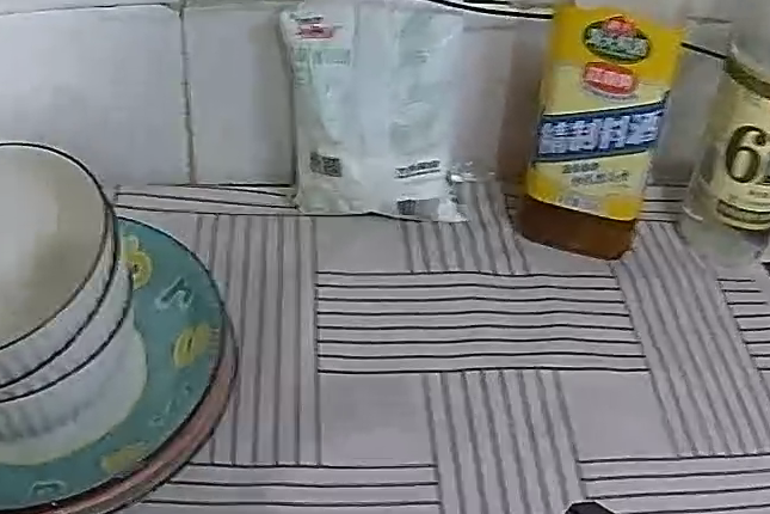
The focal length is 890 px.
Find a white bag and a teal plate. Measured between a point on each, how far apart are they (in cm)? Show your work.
White bag: at (382, 109), depth ~ 50.0 cm
Teal plate: at (185, 324), depth ~ 44.5 cm
Offset in the image plane ~ 16.3 cm
Depth offset = 50.0 - 44.5 = 5.5 cm
Total distance = sqrt(offset in the image plane**2 + depth offset**2) = sqrt(16.3**2 + 5.5**2) = 17.2 cm
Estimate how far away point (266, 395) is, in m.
0.46
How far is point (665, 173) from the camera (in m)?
0.58
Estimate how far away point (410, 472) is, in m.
0.42
